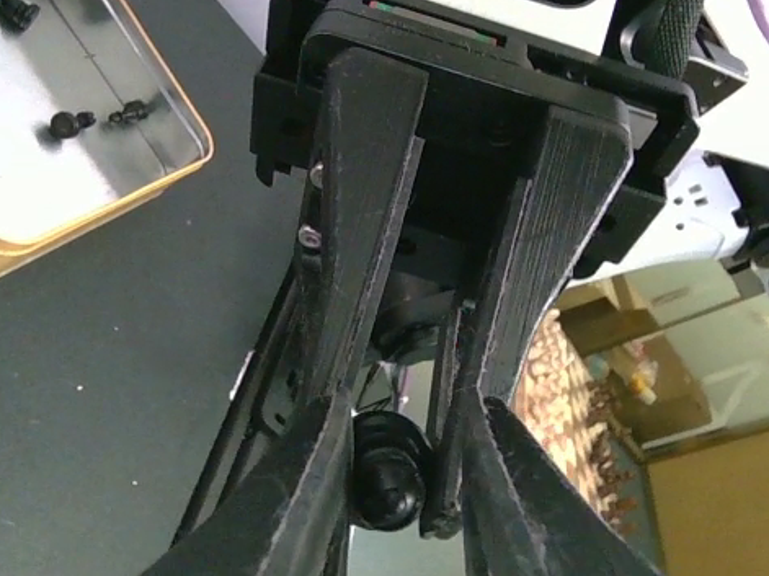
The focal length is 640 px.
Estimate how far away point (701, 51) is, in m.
0.244
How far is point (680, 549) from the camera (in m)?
3.025
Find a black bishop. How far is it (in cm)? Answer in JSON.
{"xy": [386, 474], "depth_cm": 9.5}
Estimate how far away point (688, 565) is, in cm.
295.8
